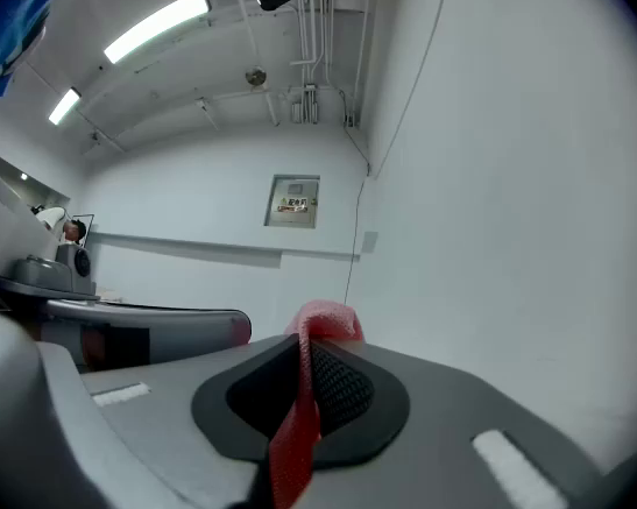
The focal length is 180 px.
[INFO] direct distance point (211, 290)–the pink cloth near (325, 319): 1.81 m
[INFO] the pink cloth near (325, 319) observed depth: 0.11 m
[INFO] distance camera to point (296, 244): 1.48 m
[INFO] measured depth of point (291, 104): 1.59 m
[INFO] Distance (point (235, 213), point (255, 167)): 0.57 m
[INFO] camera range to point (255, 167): 1.67 m
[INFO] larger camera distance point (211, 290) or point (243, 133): Point (243, 133)
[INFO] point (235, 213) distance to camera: 1.56 m
